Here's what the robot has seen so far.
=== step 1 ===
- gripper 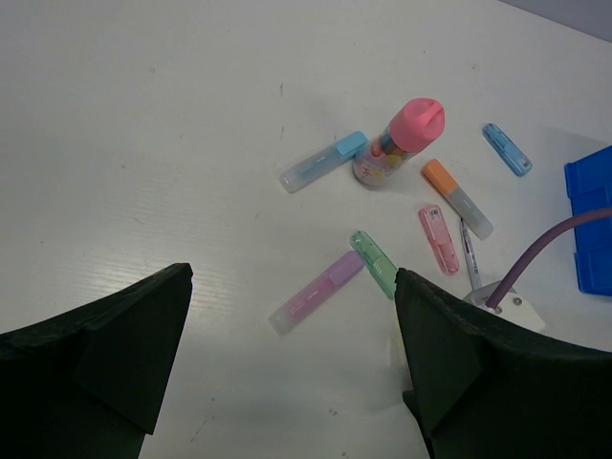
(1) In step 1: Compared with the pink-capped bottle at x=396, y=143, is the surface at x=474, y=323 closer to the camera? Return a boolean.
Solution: true
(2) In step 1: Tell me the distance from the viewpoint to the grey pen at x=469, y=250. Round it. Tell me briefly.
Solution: Its depth is about 46 centimetres.
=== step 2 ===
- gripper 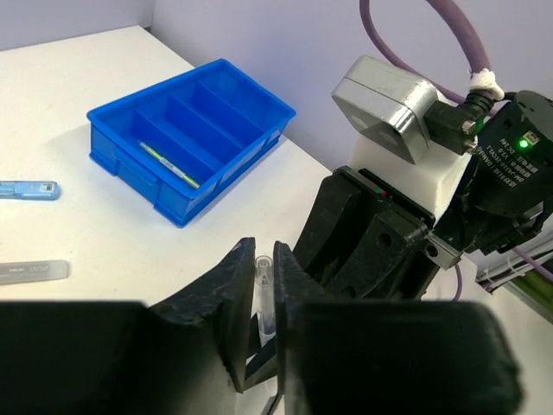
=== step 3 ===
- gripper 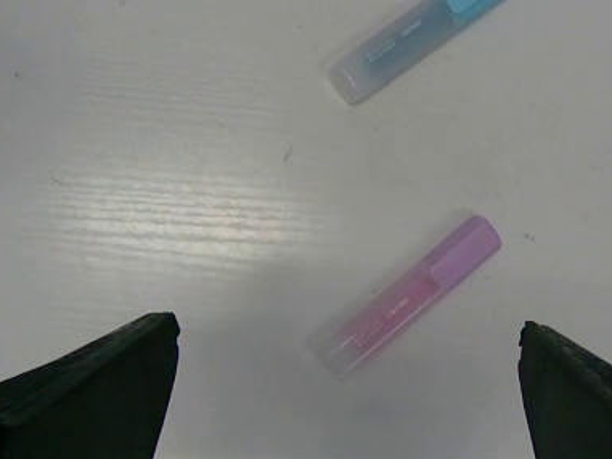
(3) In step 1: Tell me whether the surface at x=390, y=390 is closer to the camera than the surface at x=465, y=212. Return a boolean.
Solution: true
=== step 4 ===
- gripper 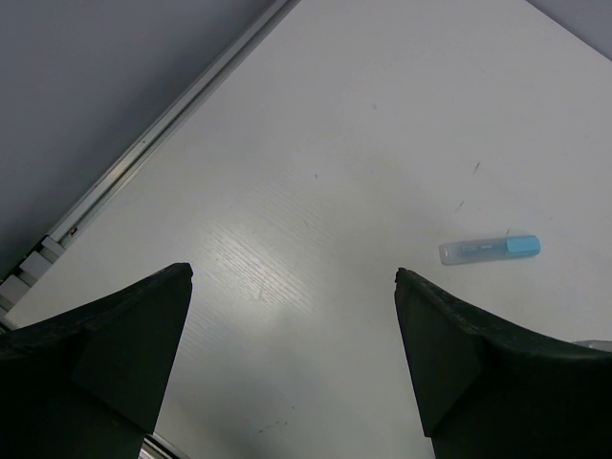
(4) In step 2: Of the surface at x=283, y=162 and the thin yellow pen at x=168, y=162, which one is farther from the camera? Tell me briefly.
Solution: The surface at x=283, y=162.
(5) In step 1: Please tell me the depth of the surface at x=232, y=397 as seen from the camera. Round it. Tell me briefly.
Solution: I'd say 35 centimetres.
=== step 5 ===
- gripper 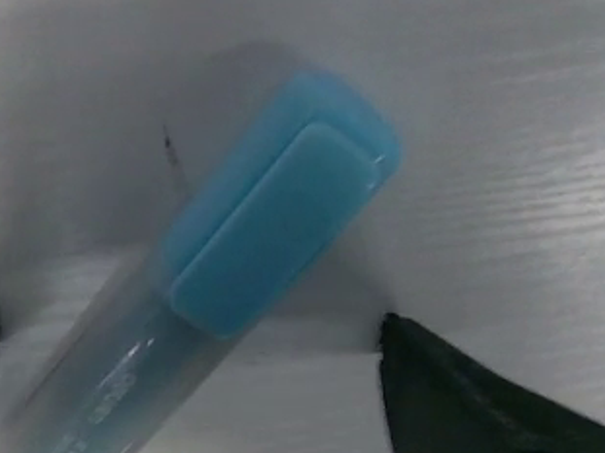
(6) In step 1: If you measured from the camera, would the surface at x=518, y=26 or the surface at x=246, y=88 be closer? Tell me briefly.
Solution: Going with the surface at x=246, y=88.
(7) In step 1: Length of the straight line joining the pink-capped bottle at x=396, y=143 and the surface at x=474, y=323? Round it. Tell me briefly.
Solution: roughly 29 centimetres
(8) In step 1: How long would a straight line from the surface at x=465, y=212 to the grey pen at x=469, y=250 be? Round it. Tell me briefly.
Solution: Around 5 centimetres, point to point.
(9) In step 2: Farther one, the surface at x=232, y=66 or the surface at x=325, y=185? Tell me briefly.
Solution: The surface at x=232, y=66 is further.
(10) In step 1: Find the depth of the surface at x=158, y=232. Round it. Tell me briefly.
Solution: It's roughly 36 centimetres from the lens.
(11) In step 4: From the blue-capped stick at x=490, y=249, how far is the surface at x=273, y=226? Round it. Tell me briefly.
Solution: Somewhere around 24 centimetres.
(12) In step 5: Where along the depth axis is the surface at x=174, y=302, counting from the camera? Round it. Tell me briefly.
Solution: Estimated at 13 centimetres.
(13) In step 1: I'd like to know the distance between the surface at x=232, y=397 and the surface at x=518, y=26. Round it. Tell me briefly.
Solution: 68 centimetres or so.
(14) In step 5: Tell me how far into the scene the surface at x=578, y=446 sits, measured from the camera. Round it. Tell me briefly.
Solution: The camera is 9 centimetres from the surface at x=578, y=446.
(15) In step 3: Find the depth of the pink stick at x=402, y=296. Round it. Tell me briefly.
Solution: I'd estimate 33 centimetres.
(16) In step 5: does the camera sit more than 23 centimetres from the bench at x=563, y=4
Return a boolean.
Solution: false
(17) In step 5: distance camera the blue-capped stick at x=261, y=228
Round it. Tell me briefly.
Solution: That's 12 centimetres.
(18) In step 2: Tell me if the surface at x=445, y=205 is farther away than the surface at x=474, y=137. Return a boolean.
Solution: true
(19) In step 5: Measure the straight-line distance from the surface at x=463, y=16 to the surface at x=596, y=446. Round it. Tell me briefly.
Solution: Approximately 7 centimetres.
